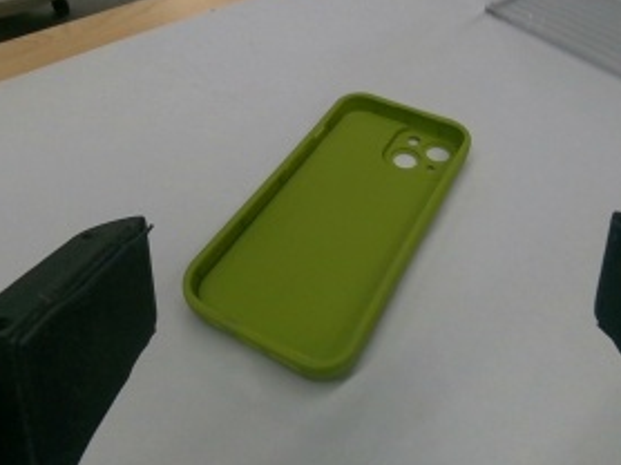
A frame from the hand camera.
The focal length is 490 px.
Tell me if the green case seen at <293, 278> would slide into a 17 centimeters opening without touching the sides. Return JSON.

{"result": true}

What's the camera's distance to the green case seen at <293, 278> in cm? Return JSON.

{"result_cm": 20.5}

